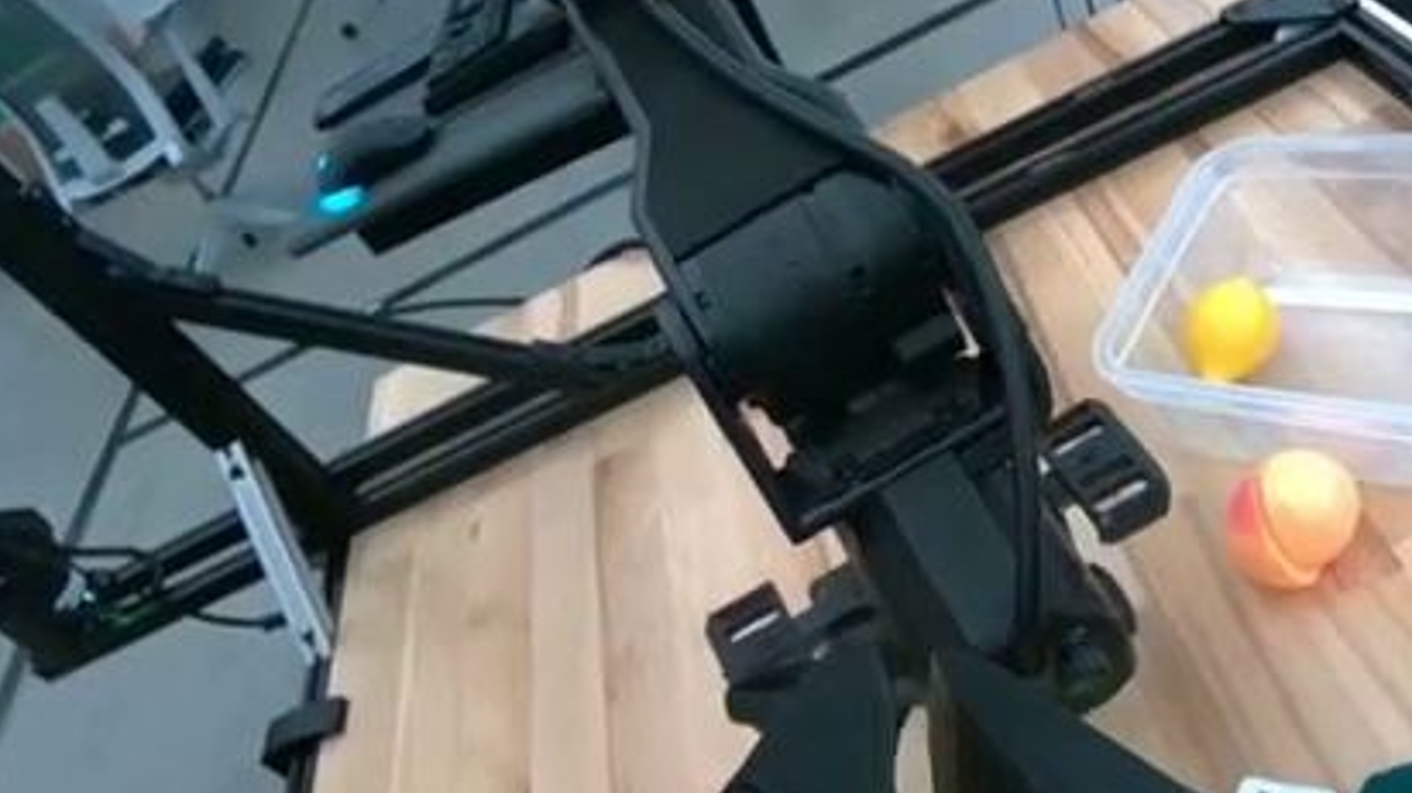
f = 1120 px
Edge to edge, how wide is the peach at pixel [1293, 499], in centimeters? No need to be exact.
6 cm.

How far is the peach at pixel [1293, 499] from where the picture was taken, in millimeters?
447 mm.

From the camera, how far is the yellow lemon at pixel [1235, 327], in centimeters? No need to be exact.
52 cm.

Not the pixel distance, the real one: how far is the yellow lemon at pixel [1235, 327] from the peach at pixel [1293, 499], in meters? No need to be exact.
0.11 m.

